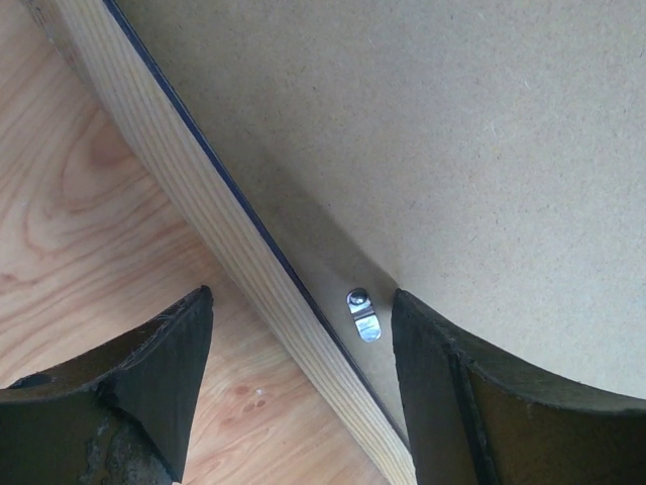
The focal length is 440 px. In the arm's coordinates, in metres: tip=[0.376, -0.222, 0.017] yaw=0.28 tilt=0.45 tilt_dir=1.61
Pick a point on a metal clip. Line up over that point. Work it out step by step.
Metal clip: at (360, 307)
Spot straight below the gripper: (298, 288)
Gap right in the image ≈ 0.023 m
Gap up in the image ≈ -0.010 m
Image right, in the arm's axes = (cos(yaw), sin(yaw)) = (cos(0.28), sin(0.28)) = (0.961, 0.276)
Image up, in the arm's axes = (-sin(yaw), cos(yaw)) = (-0.276, 0.961)
Move = gap right × image right + gap up × image up = 0.023 × (0.961, 0.276) + (-0.010) × (-0.276, 0.961) = (0.025, -0.003) m
Target = tip + move = (0.376, -0.222) + (0.025, -0.003) = (0.401, -0.225) m
Distance to move = √(0.025² + (-0.003)²) = 0.025 m
Already lined up (within 0.02 m)? 0.025 ≥ 0.02, so no
